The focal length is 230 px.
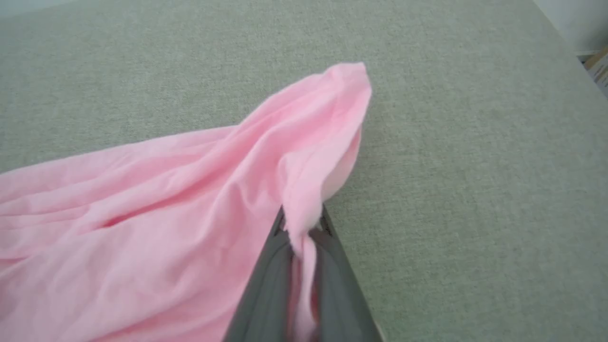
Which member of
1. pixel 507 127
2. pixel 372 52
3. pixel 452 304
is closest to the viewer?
pixel 452 304

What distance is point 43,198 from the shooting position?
0.139 meters

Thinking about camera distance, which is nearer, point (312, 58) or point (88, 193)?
point (88, 193)

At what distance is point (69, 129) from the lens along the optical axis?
0.169 metres

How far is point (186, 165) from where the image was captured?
147 millimetres

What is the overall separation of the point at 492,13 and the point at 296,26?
19.8 cm

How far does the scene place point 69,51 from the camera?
0.213m

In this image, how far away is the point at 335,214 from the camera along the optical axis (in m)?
0.142

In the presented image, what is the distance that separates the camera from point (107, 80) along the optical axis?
190 millimetres

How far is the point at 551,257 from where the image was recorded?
0.445 ft

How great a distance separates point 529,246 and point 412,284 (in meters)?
0.081

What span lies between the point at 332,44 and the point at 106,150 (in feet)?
0.622

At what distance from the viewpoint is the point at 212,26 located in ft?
0.710

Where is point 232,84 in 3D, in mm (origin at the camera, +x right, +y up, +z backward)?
(-53, 67, -183)

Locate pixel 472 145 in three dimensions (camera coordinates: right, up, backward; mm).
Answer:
(121, 18, -162)

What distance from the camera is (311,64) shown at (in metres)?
0.190

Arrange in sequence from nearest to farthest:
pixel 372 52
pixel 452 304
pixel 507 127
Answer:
pixel 452 304, pixel 507 127, pixel 372 52

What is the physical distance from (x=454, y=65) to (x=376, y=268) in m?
0.174

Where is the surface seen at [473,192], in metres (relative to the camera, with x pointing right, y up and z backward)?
(0.113, -0.014, -0.151)

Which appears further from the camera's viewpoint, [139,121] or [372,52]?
[372,52]

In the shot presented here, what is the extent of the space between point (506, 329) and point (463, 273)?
35 mm

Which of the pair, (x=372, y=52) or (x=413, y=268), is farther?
(x=372, y=52)
